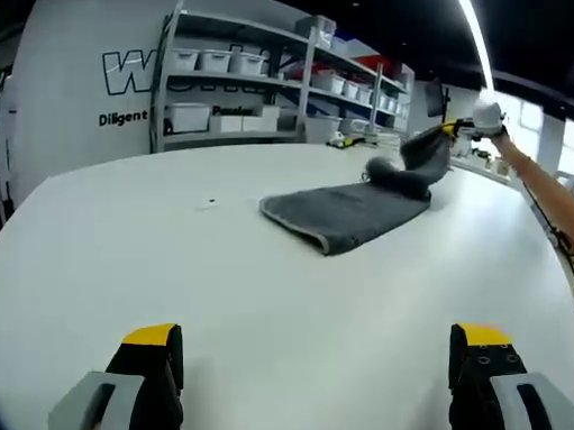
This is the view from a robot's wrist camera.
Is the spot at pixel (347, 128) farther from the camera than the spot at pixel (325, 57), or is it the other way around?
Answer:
Comparing how far the spot at pixel (347, 128) and the spot at pixel (325, 57) are from the camera, the farther is the spot at pixel (347, 128).
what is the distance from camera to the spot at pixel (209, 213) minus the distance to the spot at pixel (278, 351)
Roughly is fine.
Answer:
From the camera, the spot at pixel (209, 213) is more distant than the spot at pixel (278, 351) by 20 cm.
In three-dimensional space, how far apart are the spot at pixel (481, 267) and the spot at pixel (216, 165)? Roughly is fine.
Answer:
distance from the spot at pixel (481, 267) to the spot at pixel (216, 165) is roughly 63 cm
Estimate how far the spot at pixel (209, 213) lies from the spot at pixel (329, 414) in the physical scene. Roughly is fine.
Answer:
The vector from the spot at pixel (329, 414) to the spot at pixel (209, 213) has a length of 30 cm.
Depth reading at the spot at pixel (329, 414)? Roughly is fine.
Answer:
By my estimate, the spot at pixel (329, 414) is 10 cm from the camera.
